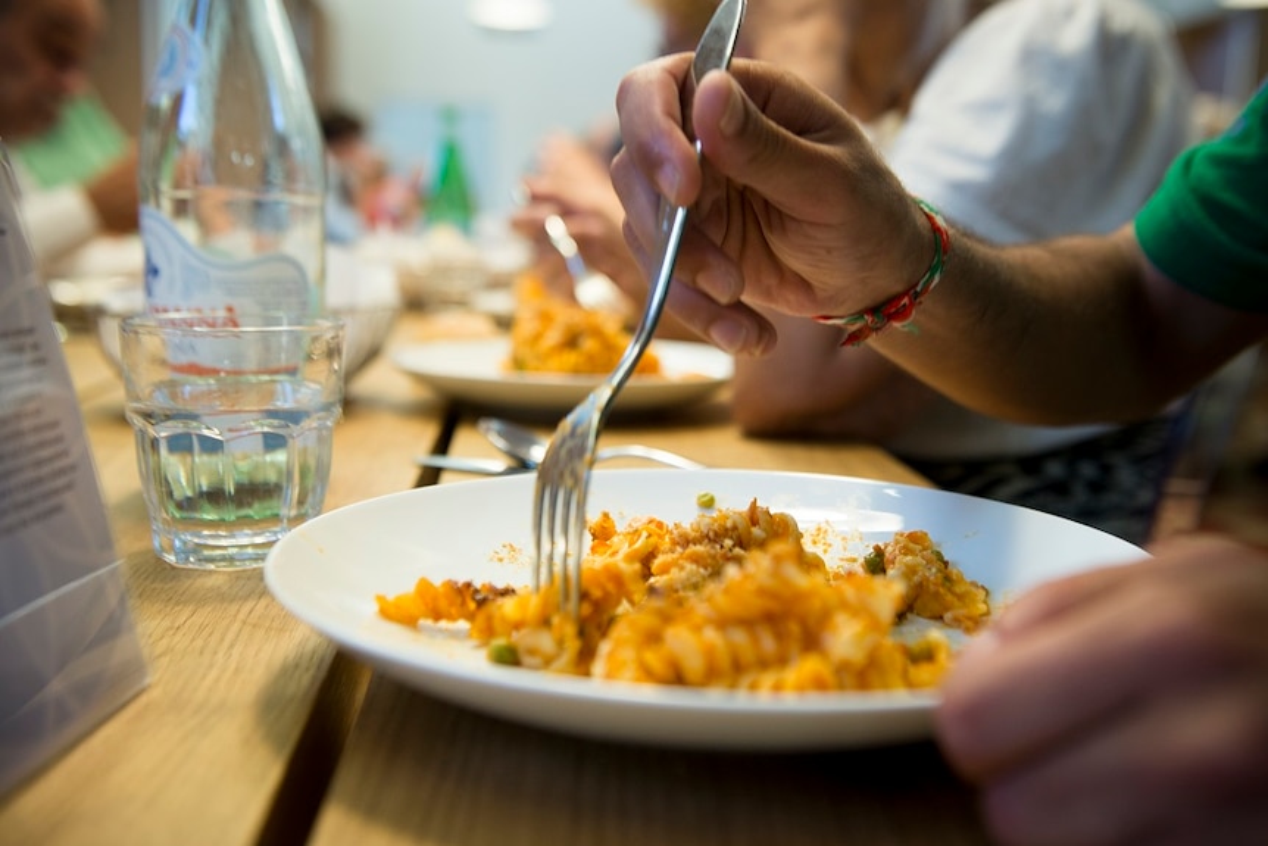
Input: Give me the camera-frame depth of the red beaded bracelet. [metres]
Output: 0.672 m
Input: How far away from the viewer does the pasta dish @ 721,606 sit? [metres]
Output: 0.445 m
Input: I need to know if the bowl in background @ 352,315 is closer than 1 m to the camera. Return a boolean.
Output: True
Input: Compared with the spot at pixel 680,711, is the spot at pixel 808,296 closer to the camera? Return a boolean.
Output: False
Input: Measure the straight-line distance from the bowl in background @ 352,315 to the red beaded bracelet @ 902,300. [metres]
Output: 0.333 m
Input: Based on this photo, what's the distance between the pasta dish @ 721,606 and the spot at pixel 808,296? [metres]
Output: 0.257 m
